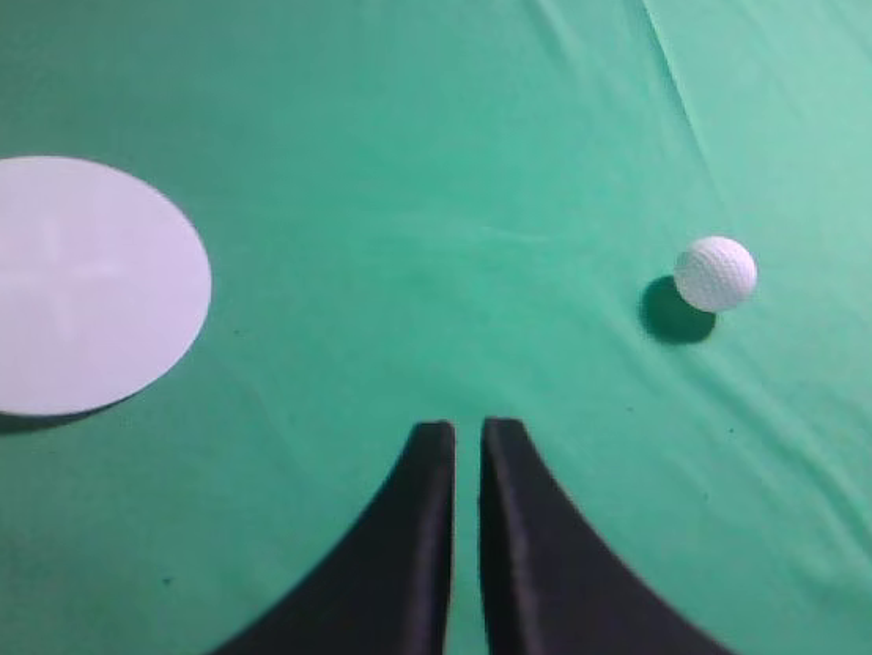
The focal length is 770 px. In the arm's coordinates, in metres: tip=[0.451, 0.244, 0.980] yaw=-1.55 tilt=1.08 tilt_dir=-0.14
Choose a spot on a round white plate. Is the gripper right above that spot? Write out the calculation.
Round white plate: pixel (84, 271)
Where the gripper would land: below the image
Gap right in the image ≈ -0.112 m
Gap up in the image ≈ 0.149 m
Image right, in the arm's axes = (cos(yaw), sin(yaw)) = (cos(-1.55), sin(-1.55)) = (0.021, -1.000)
Image up, in the arm's axes = (-sin(yaw), cos(yaw)) = (1.000, 0.021)
Move = gap right * image right + gap up * image up = -0.112 * (0.021, -1.000) + 0.149 * (1.000, 0.021) = (0.147, 0.115) m
Goal = tip + move = (0.451, 0.244) + (0.147, 0.115) = (0.598, 0.359) m
Length of the move = sqrt(0.147^2 + 0.115^2) = 0.187 m
Lined up (within 0.02 m)? 0.187 >= 0.02, so no
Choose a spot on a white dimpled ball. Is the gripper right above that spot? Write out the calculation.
White dimpled ball: pixel (716, 270)
Where the gripper would land: below the image
Gap right in the image ≈ 0.173 m
Gap up in the image ≈ 0.200 m
Image right, in the arm's axes = (cos(yaw), sin(yaw)) = (cos(-1.55), sin(-1.55)) = (0.021, -1.000)
Image up, in the arm's axes = (-sin(yaw), cos(yaw)) = (1.000, 0.021)
Move = gap right * image right + gap up * image up = 0.173 * (0.021, -1.000) + 0.200 * (1.000, 0.021) = (0.204, -0.169) m
Goal = tip + move = (0.451, 0.244) + (0.204, -0.169) = (0.655, 0.075) m
Length of the move = sqrt(0.204^2 + (-0.169)^2) = 0.265 m
Lined up (within 0.02 m)? 0.265 >= 0.02, so no
